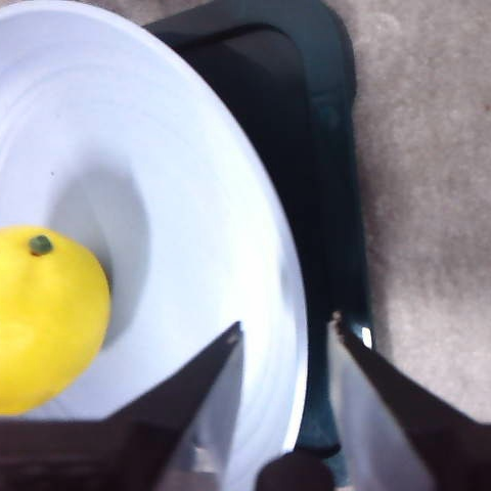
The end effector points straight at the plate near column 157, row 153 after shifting 4.4 cm to the left and 4.5 cm up.
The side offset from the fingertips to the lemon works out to 7.9 cm to the left.
